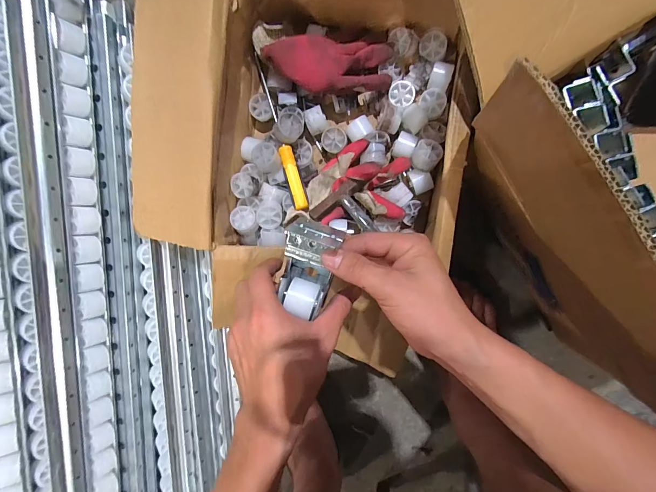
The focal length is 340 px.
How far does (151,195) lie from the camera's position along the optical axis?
0.42 metres

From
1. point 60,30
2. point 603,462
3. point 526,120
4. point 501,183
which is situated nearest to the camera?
point 603,462

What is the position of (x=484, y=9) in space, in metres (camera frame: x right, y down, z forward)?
(0.137, -0.206, 0.294)

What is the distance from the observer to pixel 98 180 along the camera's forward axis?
1.435ft

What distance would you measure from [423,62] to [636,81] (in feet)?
0.77

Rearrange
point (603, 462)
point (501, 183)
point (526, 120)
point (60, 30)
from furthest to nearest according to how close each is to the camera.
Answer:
point (60, 30)
point (501, 183)
point (526, 120)
point (603, 462)

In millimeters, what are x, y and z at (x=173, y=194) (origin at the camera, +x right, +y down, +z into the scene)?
(-182, -61, 398)

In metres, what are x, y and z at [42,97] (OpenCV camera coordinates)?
(-0.326, -0.169, 0.388)

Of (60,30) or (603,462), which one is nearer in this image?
(603,462)

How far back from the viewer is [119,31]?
1.473ft

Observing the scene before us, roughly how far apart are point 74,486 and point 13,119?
45.0 cm

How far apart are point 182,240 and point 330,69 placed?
0.914ft

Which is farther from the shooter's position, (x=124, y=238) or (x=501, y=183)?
(x=124, y=238)

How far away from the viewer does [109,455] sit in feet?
1.51

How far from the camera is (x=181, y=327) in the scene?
49.2cm

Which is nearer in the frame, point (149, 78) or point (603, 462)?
point (603, 462)

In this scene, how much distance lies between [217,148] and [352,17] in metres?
0.25

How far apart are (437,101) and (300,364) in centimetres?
38.5

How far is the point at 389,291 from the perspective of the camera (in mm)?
241

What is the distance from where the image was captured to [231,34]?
40.4 centimetres

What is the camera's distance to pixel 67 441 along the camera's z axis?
1.379 ft

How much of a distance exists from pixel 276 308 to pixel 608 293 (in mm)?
270

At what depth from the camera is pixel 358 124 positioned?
1.511 feet
